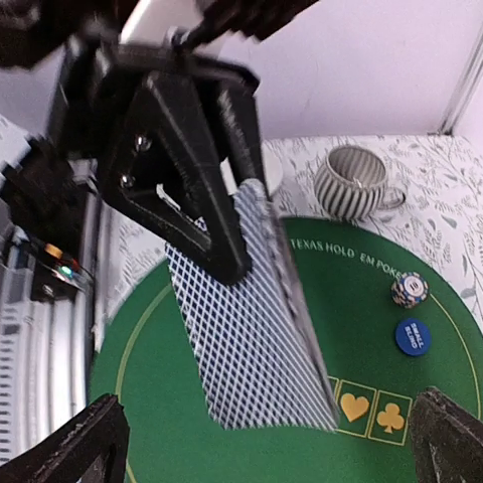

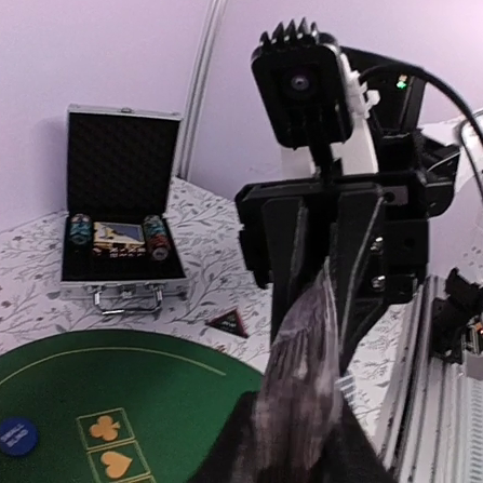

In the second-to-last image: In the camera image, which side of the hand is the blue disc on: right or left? right
